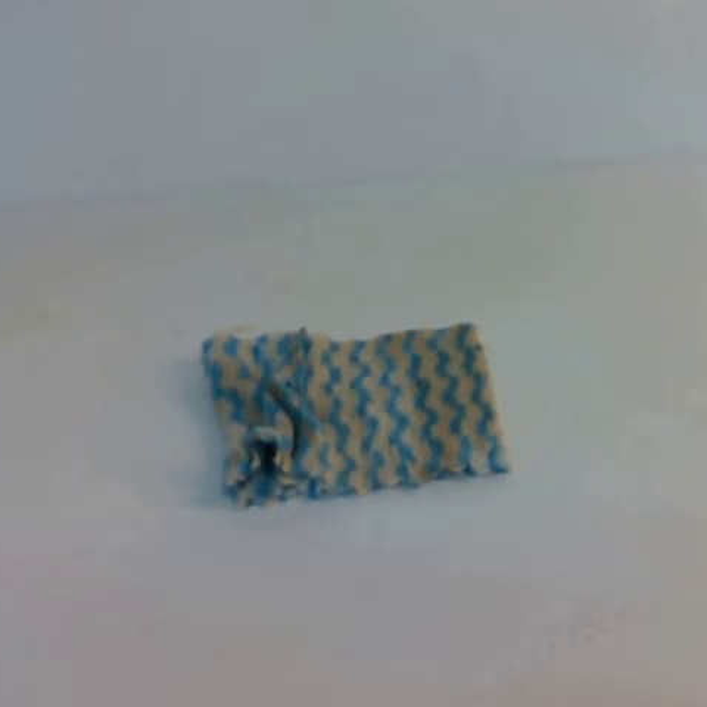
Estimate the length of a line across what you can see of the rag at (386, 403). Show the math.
Actual size: about 12.4 cm
Endpoints: (218, 422), (493, 391)
Apparent size = sqrt((493 - 218)^2 + (422 - 391)^2) = 277 px
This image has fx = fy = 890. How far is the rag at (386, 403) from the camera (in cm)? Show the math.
Distance from the camera = focal length * actual size / apparent size = 890 * 12.4 / 277 = 39.8 cm
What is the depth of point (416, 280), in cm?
48.7
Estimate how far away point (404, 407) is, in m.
0.40
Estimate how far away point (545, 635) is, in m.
0.32
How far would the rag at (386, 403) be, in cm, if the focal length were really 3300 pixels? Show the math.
Distance from the camera = focal length * actual size / apparent size = 3300 * 12.4 / 277 = 147.7 cm
